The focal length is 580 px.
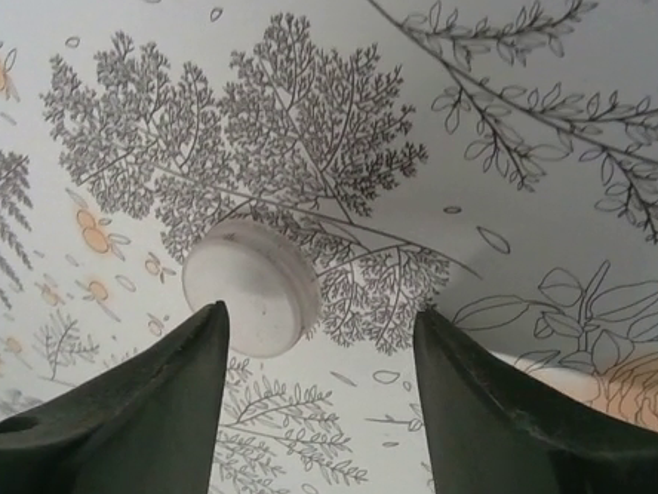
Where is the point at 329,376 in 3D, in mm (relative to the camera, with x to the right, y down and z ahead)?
(0, 39, 178)

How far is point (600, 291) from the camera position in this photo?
12.4cm

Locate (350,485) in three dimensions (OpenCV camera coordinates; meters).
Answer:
(0.007, 0.082, 0.201)

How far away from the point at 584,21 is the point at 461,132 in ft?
0.100

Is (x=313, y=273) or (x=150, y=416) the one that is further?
(x=313, y=273)

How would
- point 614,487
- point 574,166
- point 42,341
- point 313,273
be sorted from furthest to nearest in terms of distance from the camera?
point 42,341
point 313,273
point 574,166
point 614,487

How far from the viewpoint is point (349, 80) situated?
127 mm

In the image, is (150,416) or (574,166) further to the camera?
(574,166)

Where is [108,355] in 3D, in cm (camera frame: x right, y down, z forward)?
(-8.9, 4.3, 23.4)

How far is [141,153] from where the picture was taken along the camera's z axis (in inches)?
6.59

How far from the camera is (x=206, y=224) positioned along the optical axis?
0.556 ft

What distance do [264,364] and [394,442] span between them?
4.8 cm

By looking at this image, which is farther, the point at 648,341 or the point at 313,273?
the point at 313,273

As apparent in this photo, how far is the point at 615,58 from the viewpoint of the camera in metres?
0.101

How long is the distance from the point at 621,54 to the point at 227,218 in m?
0.105

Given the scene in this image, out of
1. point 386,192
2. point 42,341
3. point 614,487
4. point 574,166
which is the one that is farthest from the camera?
point 42,341

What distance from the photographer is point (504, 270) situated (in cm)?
13.2

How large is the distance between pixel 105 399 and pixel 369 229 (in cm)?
7.7

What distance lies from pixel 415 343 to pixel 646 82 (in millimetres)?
77

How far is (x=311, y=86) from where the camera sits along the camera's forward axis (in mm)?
132

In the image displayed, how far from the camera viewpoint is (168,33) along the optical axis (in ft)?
0.466

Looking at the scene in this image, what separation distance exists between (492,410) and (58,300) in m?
0.198

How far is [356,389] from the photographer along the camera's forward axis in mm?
175
